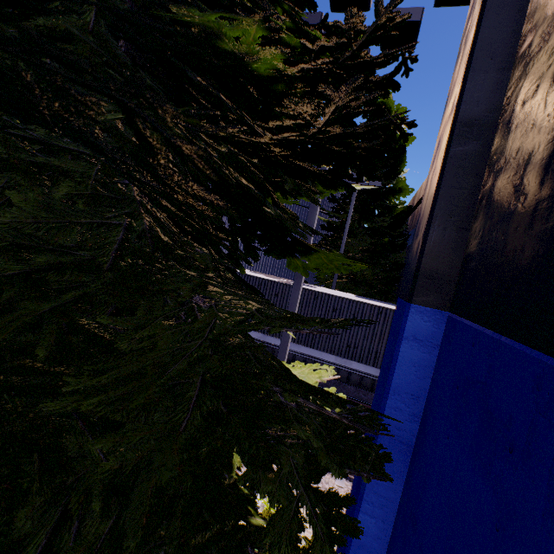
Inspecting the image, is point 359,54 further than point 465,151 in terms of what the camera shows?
No

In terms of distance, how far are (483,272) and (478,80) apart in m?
2.50

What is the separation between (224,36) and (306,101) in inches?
54.6

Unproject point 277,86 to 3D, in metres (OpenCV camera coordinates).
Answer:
(0.00, -2.07, 3.02)

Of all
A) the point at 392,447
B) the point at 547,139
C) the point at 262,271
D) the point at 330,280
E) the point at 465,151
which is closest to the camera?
the point at 547,139

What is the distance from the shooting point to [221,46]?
242 centimetres

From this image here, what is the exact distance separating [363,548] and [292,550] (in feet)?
10.3

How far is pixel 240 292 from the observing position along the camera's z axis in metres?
2.57

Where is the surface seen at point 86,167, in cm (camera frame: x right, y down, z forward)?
(-192, -110, 279)

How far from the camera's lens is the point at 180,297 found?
1845mm

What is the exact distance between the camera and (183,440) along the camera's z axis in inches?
32.2

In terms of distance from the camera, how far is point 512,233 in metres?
2.44

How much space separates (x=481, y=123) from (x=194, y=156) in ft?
13.9

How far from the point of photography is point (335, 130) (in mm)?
1940

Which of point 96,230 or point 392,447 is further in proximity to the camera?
point 392,447

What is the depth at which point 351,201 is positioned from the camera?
52.2ft

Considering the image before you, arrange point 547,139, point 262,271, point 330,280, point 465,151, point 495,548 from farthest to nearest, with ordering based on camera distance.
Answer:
point 262,271 → point 330,280 → point 465,151 → point 547,139 → point 495,548

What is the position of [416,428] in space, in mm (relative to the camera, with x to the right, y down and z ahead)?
(1870, 2020, 3705)

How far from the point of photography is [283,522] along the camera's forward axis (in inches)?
78.1

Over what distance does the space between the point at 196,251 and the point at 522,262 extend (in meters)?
3.13

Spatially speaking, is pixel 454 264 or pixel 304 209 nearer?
pixel 454 264

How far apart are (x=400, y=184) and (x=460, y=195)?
14.9 metres

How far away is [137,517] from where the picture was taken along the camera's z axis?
1562 mm
